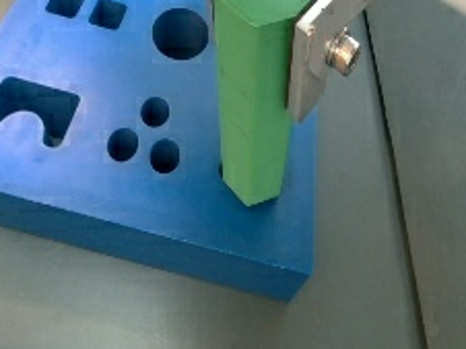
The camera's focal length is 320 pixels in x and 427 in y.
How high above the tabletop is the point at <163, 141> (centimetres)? approximately 4.8 centimetres
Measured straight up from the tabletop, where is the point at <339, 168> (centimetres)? approximately 0.0 centimetres
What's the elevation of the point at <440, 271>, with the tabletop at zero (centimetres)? approximately 2.0 centimetres
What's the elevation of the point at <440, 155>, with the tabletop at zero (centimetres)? approximately 3.4 centimetres
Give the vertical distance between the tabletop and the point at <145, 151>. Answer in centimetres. approximately 4.9 centimetres
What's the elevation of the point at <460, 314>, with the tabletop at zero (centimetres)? approximately 2.6 centimetres
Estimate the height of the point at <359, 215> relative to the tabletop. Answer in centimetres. approximately 0.0 centimetres
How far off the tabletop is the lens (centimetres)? approximately 22.6 centimetres
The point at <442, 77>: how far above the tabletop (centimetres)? approximately 4.8 centimetres
